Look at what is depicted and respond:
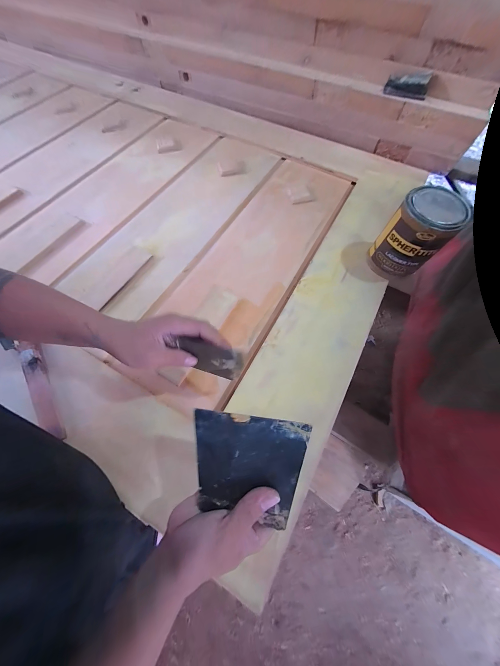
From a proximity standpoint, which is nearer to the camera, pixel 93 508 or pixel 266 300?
pixel 93 508

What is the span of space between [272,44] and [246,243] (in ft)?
2.42

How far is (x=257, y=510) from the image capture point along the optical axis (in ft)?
0.64

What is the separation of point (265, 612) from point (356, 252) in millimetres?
1456

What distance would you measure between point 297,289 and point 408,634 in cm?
143.4

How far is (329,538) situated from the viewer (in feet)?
3.28

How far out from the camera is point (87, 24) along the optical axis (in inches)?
31.00

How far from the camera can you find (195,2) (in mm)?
699

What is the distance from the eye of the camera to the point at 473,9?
0.49 meters

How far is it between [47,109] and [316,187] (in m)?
0.92

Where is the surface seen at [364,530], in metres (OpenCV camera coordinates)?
(0.517, 0.892, 0.987)

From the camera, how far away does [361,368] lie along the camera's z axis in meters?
1.35

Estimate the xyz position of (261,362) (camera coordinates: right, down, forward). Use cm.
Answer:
(2.1, 5.1, 38.5)

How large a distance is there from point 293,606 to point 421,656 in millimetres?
481

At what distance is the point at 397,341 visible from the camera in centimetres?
130.1

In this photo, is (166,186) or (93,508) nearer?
(93,508)

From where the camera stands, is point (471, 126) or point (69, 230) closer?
point (69, 230)

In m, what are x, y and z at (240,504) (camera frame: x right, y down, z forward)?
(-0.009, 0.157, 0.199)

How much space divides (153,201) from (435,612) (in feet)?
5.87

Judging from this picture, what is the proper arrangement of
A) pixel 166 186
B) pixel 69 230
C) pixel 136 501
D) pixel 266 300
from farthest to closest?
pixel 166 186, pixel 69 230, pixel 266 300, pixel 136 501

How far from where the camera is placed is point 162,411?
0.35 metres

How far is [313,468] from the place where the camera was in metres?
0.33

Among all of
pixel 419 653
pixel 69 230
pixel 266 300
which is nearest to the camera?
pixel 266 300
